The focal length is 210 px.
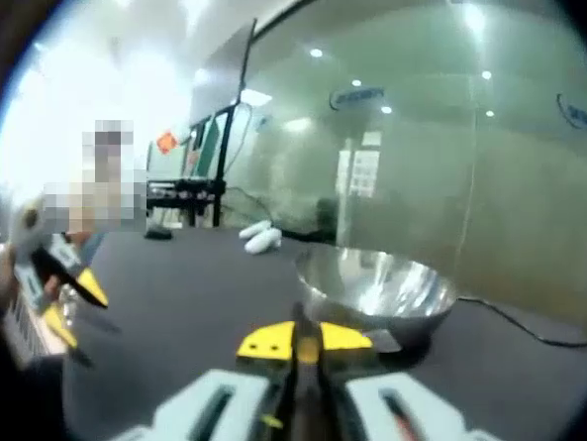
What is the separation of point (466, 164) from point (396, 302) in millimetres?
393

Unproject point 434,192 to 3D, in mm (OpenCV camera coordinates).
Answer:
(356, -75, 441)

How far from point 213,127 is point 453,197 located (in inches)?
34.42

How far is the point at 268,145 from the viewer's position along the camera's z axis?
1.028 metres

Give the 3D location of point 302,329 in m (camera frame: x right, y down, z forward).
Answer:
(0.010, 0.141, 0.243)

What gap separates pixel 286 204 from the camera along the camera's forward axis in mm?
935

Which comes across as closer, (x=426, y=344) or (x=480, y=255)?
(x=426, y=344)

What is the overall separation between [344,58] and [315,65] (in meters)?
0.170

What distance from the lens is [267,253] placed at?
21.12 inches

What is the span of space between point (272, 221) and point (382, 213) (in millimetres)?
581

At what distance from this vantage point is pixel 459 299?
31.3 cm

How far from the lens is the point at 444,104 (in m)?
0.379

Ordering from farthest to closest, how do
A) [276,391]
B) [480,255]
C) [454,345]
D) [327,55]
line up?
[327,55], [480,255], [454,345], [276,391]

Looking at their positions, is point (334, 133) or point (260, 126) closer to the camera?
point (334, 133)

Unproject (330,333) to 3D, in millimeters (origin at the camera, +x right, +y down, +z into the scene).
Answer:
(17, 54, 89)

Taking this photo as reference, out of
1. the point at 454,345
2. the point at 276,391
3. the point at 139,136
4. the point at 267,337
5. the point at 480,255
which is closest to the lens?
the point at 276,391

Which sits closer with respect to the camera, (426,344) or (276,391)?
(276,391)

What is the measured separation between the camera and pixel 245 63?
53.2cm

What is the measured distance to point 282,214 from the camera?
96.4cm

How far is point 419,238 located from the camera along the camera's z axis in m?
0.479

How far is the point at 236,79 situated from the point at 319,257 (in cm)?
63.8

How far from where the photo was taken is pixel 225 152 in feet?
2.936

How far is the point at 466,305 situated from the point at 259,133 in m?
1.193
